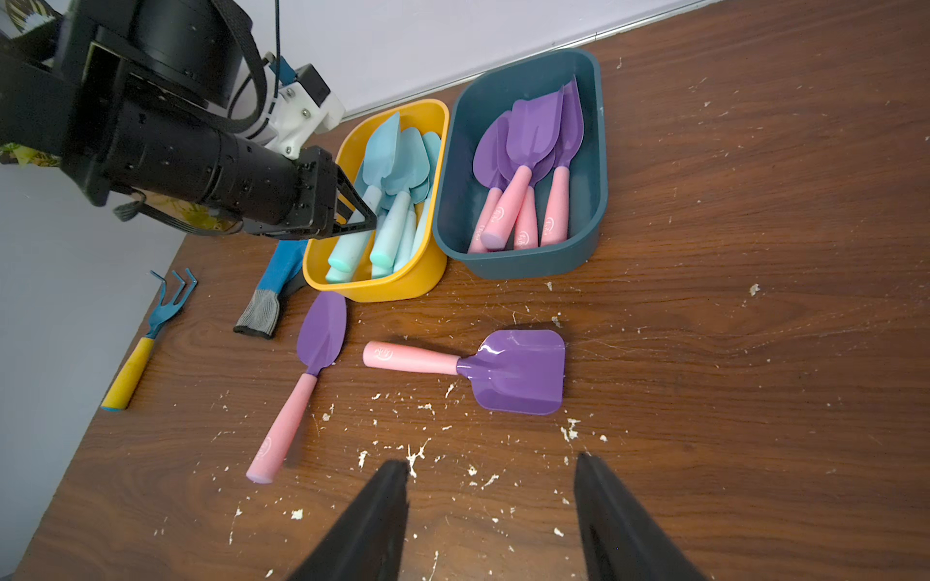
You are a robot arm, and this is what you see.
Along the hand's up/down axis, how far is the yellow box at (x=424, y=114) from the gripper's pointing line? No need to be exact. A correction of 9 centimetres up.
What distance along the pointing axis separates the jaws from the yellow box? No need to be exact. 42 centimetres along the approach axis.
Which way, and how far, should the hand shift sideways to be centered on the purple shovel at (x=515, y=372)? No need to be exact. My estimate is 3 centimetres to the right.
Whether the yellow box is to the gripper's right. No
